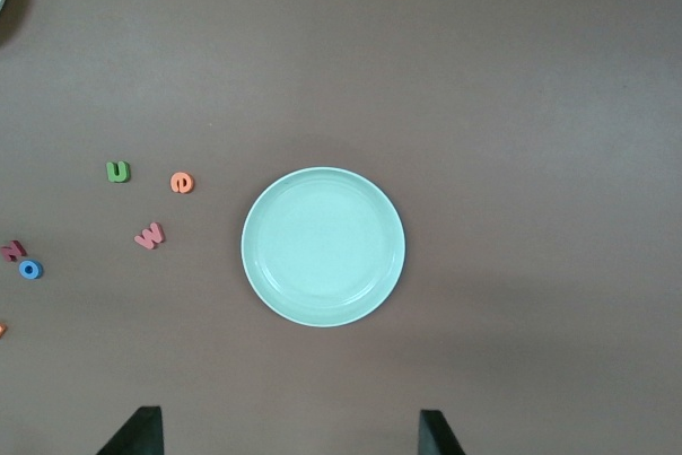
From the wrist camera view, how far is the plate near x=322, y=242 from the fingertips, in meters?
0.397 m
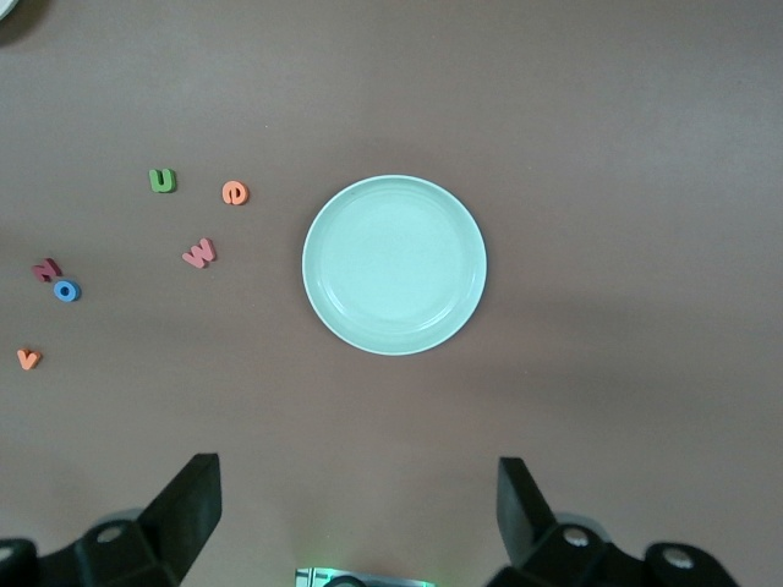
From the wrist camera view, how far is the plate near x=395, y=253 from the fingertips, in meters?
0.380 m
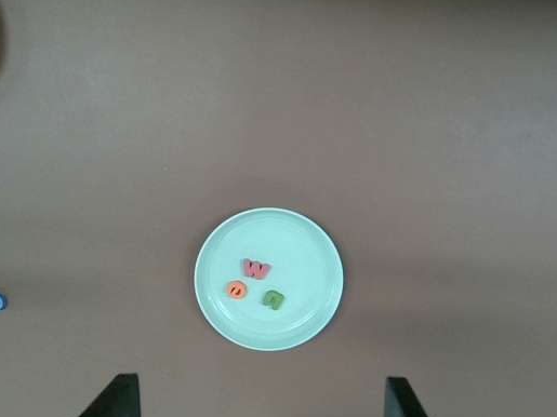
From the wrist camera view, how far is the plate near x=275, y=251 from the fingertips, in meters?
0.412 m
